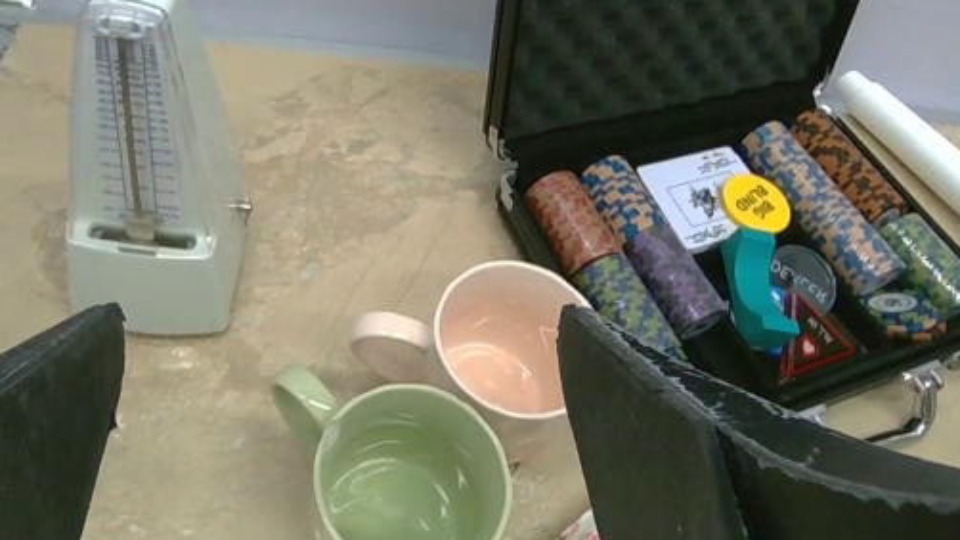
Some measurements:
Which side of the image would the white metronome move toward on its way to the green cup at x=412, y=481, the left or the right?
A. right
B. left
A
Which way must the white metronome move to reach the pink cup at x=488, y=347, left or right?
A. right
B. left
A
